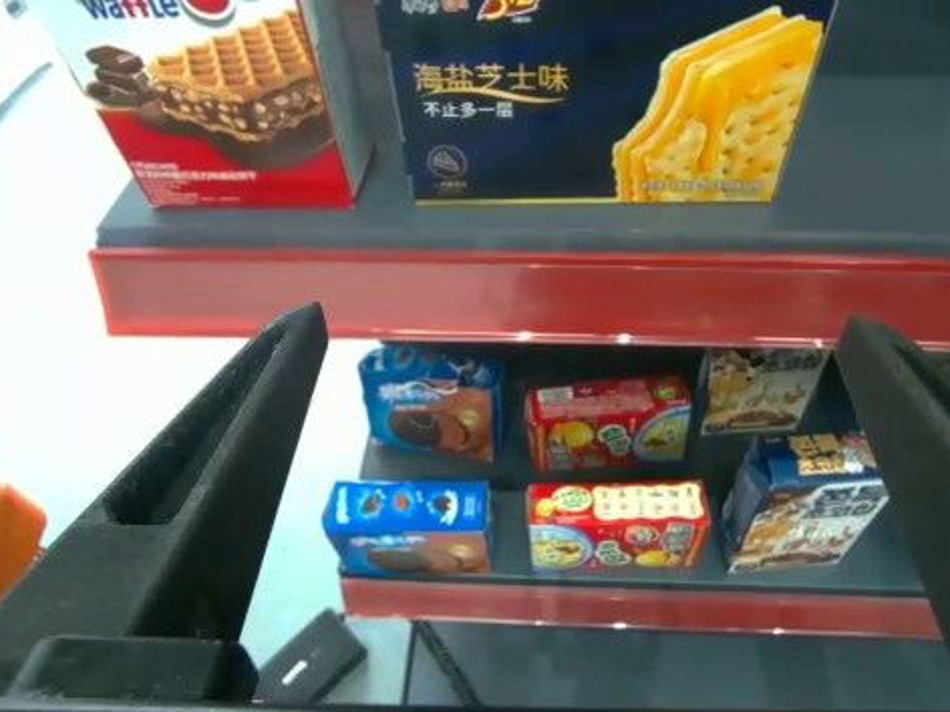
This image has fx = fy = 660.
From the image, estimate how long the dark blue cracker box at (405, 529) really is. I need it in cm.
=> 12.5
Which sits closer to the camera, the dark blue cracker box at (405, 529) or the wafer box at (602, 101), in this frame?
=> wafer box
Taking depth into account, what's the distance between the wafer box at (602, 101) and the dark blue cracker box at (405, 529) (cm)?
=> 36.0
